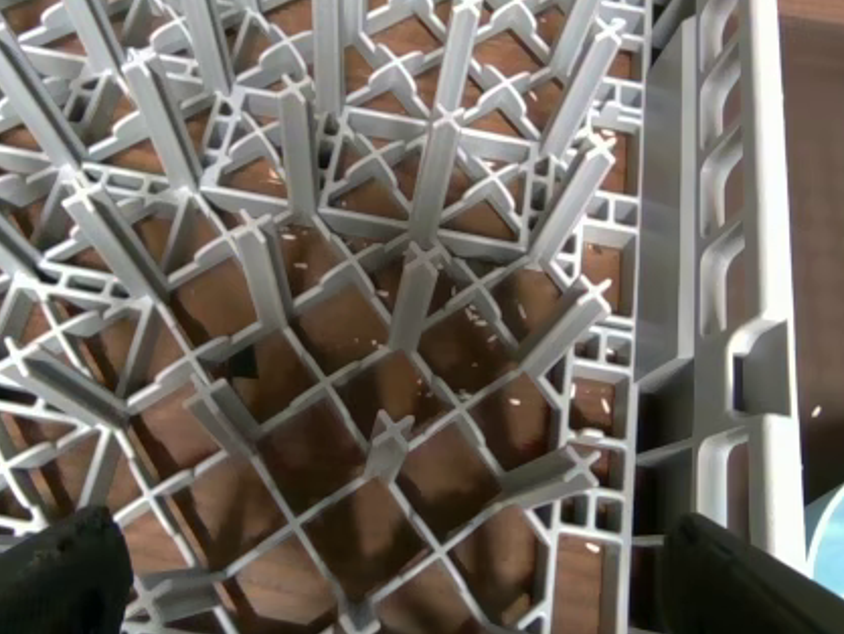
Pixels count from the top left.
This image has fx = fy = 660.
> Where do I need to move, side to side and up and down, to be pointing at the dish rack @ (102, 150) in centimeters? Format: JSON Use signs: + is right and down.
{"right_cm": -13.0, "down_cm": -0.8}
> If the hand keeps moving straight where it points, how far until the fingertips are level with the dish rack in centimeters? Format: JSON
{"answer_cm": 22.3}
